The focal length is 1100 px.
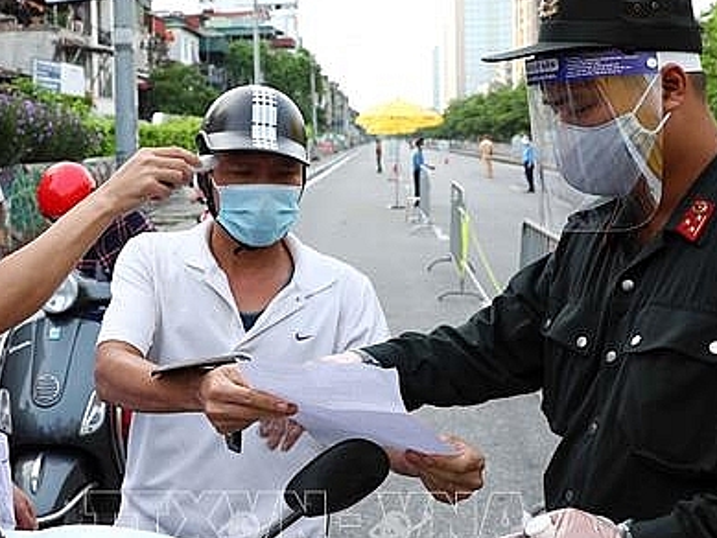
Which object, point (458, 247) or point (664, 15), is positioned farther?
point (458, 247)

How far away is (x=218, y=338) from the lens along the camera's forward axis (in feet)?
7.70

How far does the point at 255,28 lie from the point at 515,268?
5.78 metres

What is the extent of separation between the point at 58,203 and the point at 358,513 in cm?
261

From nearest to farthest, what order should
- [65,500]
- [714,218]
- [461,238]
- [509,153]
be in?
[714,218] < [65,500] < [461,238] < [509,153]

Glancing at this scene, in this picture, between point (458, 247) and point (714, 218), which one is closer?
point (714, 218)

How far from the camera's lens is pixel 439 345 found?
210 centimetres

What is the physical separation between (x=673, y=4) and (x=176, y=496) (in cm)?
131

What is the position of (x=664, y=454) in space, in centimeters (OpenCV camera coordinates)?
(42, 26, 156)

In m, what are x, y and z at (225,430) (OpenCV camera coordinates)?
(-0.21, 0.26, 1.77)

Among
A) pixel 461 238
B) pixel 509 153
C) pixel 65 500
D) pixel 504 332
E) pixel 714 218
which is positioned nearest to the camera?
pixel 714 218

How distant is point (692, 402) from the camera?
5.04 feet

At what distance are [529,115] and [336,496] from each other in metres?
0.81

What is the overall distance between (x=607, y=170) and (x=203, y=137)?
0.95 metres

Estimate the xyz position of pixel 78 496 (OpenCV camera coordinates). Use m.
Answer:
(-0.85, 0.69, 3.34)

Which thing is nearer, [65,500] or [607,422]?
[607,422]

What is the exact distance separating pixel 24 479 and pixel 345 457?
244cm

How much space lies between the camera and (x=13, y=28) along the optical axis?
40.2 m

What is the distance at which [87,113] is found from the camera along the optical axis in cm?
2344

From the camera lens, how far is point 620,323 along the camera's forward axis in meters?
1.70

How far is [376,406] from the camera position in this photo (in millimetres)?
1573

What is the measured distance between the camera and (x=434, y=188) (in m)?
35.8

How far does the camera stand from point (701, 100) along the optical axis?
169 cm
